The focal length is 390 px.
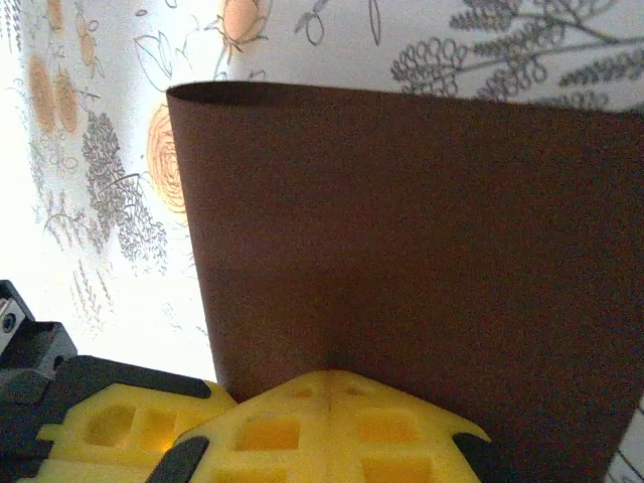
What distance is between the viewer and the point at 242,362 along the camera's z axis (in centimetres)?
11.4

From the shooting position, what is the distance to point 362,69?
2.84 inches

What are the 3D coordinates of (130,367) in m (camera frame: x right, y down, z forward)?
(-0.054, 0.035, 0.108)

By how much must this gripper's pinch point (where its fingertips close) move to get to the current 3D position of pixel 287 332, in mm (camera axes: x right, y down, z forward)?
(-11, -13, 5)

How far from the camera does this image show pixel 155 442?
0.098m

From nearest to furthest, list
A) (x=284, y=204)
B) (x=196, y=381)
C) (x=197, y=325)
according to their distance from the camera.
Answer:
1. (x=284, y=204)
2. (x=196, y=381)
3. (x=197, y=325)

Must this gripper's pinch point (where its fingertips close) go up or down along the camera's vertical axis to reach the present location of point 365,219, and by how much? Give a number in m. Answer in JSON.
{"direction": "up", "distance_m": 0.040}

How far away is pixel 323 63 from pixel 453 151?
0.109 ft

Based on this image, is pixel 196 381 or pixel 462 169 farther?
pixel 196 381

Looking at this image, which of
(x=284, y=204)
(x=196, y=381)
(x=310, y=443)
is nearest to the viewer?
(x=310, y=443)

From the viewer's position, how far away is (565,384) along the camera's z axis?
0.061 metres

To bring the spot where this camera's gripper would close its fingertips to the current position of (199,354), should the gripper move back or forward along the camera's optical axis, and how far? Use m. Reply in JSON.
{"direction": "forward", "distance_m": 0.049}

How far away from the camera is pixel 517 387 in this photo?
0.066 m

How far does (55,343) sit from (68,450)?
0.173ft

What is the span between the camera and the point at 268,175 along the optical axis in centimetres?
8.7

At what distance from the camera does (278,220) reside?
0.293 ft

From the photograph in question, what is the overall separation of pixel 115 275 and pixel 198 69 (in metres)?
0.122

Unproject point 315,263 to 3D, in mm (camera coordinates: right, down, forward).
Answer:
(-2, 5, 87)

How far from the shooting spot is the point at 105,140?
164 mm

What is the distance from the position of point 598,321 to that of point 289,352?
6.8cm

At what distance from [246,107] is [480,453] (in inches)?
3.09

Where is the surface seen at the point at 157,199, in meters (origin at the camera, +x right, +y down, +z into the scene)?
(-0.060, -0.015, 0.140)

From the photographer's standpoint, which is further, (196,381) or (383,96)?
(196,381)

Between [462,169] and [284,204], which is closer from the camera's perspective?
[462,169]

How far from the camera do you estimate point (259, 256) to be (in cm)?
9.7

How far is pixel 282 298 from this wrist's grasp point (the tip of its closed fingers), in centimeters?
2.5

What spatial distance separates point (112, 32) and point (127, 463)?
0.139m
